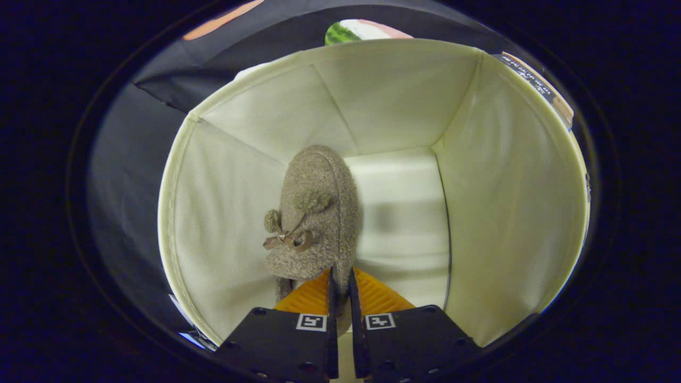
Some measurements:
Tell me the distance between the camera and pixel (x=263, y=198).
[1] 5.1 centimetres [2] 16.3 centimetres [3] 9.1 centimetres
2

Find the real distance, not the image one, between pixel (x=272, y=116) and pixel (x=233, y=254).
[1] 23.2 centimetres [2] 13.4 centimetres
2

how much further is pixel (x=322, y=147) than pixel (x=272, y=116) from the cam
[1] 5.4 centimetres [2] 7.9 centimetres
1

What distance is pixel (x=443, y=226) from the camera at?
[1] 15.5 centimetres [2] 10.1 centimetres [3] 23.6 centimetres
1

Is pixel (x=412, y=250) nearer than 40 centimetres to the camera or not?
[1] No [2] Yes
2

